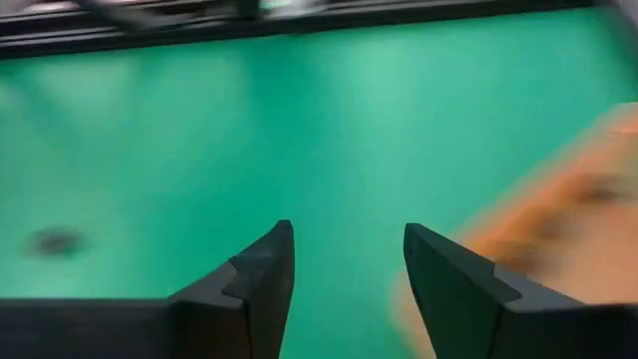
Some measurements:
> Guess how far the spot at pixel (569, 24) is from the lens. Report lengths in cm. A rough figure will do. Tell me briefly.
That's 33 cm.
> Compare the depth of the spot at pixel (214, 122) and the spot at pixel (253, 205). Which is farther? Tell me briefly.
Farther: the spot at pixel (214, 122)
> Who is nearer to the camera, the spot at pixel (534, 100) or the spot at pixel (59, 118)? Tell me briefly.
That's the spot at pixel (534, 100).
